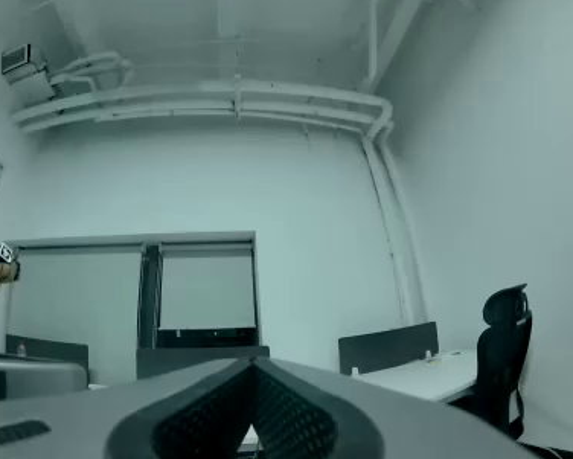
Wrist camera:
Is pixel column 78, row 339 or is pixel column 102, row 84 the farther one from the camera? pixel column 102, row 84
